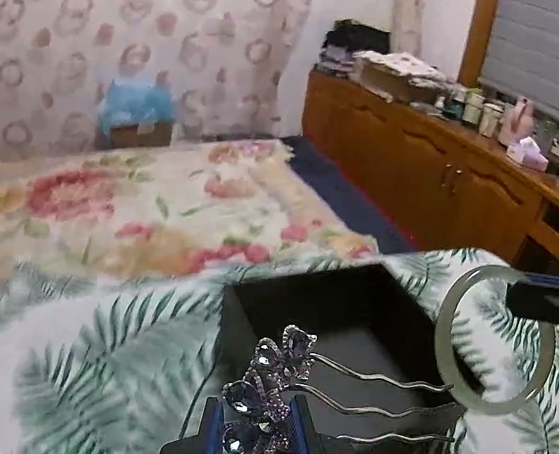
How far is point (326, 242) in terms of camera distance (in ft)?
3.113

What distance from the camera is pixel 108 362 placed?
9.14 inches

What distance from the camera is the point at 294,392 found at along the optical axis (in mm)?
137

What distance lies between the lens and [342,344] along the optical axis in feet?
0.929

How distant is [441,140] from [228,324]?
4.908ft

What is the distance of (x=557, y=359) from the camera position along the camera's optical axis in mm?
317

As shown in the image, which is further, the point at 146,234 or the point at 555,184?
the point at 555,184

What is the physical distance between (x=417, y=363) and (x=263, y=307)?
11.8cm

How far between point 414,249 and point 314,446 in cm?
100.1

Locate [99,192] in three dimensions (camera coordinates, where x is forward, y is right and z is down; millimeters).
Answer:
(1006, -495, -113)

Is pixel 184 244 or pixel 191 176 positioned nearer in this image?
pixel 184 244

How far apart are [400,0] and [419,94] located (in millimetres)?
696

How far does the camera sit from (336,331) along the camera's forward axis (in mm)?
293

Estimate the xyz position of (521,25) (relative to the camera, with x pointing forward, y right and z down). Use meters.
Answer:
(1.445, 1.154, -1.052)

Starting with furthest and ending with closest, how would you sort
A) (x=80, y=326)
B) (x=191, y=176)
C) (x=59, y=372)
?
(x=191, y=176) > (x=80, y=326) > (x=59, y=372)

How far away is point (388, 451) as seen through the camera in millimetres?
179

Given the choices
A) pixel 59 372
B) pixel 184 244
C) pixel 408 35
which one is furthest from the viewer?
pixel 408 35

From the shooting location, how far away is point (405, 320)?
0.267m

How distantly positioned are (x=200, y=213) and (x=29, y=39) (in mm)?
1377

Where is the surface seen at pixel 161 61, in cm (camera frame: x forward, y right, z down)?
(181.9, -57.7, -87.5)

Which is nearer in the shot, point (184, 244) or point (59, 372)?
point (59, 372)

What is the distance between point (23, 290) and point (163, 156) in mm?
785

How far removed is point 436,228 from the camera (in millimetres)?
1543
